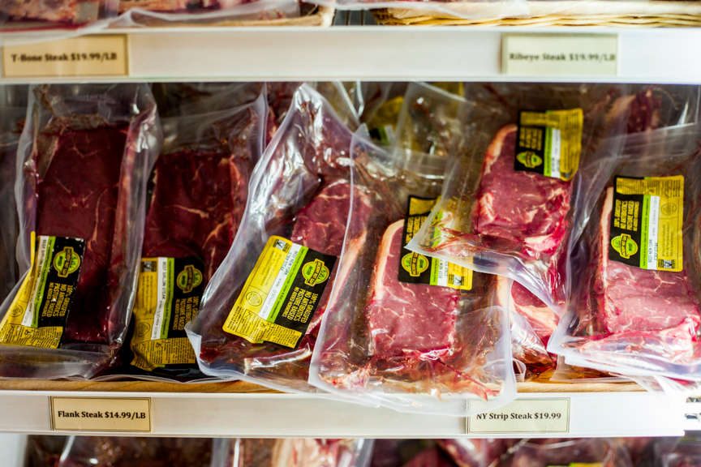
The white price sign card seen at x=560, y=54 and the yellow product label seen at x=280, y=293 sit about 31.1 cm from each other.
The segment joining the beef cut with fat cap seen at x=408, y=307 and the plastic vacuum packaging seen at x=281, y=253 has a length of 12.5 cm.
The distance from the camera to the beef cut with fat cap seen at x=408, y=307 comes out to 81.9 cm.
